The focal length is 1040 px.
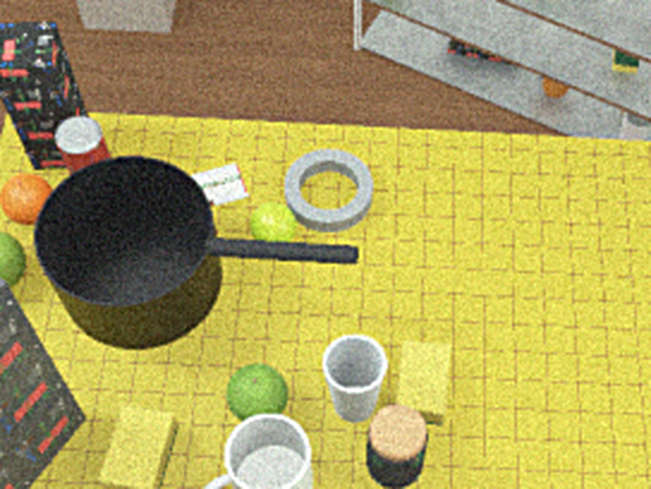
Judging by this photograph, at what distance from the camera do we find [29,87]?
1.251 meters

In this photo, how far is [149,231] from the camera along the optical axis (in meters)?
1.329

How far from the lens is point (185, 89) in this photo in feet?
8.727

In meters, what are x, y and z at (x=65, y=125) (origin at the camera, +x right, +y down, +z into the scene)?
(-0.300, -0.136, 1.253)

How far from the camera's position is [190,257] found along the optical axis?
130.7cm

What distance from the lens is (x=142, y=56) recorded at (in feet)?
8.920

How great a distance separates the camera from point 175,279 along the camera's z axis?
4.237 ft

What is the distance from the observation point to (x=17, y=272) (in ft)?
4.134

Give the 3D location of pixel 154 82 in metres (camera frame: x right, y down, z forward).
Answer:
(-0.422, -0.398, 2.673)

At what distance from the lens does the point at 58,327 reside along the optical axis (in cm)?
126.5

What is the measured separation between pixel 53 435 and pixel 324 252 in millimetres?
355

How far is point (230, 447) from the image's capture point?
1.094 m

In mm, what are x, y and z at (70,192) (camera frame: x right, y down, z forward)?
(-297, -58, 1255)
